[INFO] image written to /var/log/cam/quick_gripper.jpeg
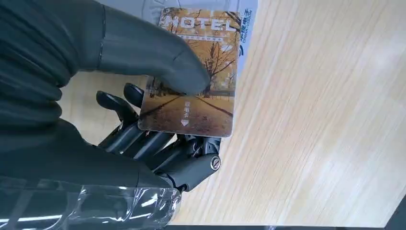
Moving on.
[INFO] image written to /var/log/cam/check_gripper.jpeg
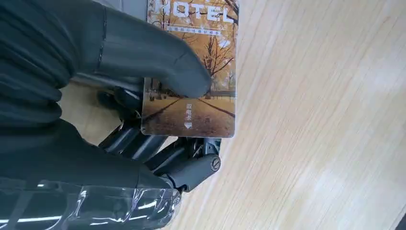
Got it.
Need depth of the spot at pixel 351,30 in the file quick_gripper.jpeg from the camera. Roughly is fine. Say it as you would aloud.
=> Two hundred twenty-four millimetres
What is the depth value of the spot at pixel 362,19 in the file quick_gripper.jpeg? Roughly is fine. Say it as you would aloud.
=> Two hundred twenty-three millimetres
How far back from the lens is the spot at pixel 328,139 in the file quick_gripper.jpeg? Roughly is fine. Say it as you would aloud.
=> Two hundred sixty-nine millimetres
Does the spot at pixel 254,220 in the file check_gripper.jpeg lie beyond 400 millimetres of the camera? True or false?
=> False
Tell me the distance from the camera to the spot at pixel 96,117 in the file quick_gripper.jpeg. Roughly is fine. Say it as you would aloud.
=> One hundred seventy-seven millimetres
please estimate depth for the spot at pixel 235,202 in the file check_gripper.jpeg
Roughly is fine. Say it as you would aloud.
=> One hundred eighty-nine millimetres
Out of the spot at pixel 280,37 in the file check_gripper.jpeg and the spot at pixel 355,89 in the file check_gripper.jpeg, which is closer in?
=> The spot at pixel 280,37 in the file check_gripper.jpeg
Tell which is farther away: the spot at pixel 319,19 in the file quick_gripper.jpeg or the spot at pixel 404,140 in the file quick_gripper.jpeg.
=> The spot at pixel 404,140 in the file quick_gripper.jpeg
